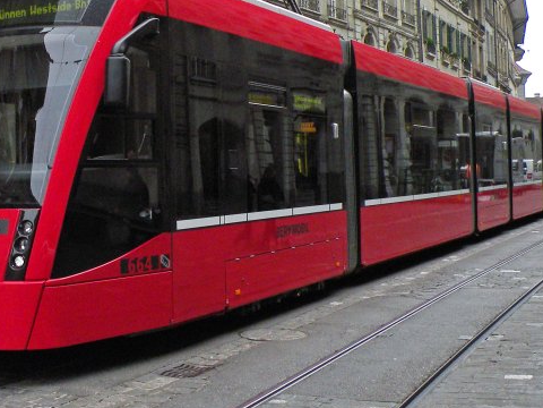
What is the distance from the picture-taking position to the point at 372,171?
12.1 metres

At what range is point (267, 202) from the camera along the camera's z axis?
354 inches

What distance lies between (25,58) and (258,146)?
275 centimetres

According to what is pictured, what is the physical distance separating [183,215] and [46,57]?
5.53 feet

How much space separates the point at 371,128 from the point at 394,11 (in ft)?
84.4

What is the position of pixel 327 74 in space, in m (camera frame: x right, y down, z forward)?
(0.63, -1.47, 10.80)

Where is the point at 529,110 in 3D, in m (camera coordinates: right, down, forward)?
(6.17, -2.27, 23.40)

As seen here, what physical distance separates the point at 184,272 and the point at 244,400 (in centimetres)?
163

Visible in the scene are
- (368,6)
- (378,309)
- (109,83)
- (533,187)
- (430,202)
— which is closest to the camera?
(109,83)

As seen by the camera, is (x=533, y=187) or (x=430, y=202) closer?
(x=430, y=202)

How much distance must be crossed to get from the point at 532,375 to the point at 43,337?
333cm

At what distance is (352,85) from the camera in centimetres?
1176

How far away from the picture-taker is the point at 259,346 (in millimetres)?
8061

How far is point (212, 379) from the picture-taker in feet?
22.3

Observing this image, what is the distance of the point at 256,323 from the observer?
9279mm

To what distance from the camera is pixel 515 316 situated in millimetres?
9323

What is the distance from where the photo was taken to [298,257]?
9.71 metres

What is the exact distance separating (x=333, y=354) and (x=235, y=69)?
2.62 meters

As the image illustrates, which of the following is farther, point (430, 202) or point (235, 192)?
point (430, 202)

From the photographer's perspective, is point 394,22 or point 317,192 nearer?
point 317,192

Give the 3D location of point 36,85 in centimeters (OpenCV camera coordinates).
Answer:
(-169, -85, 665)

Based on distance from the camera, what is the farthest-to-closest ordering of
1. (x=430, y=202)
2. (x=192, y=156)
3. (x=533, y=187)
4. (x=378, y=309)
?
(x=533, y=187) → (x=430, y=202) → (x=378, y=309) → (x=192, y=156)

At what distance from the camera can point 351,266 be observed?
1138cm
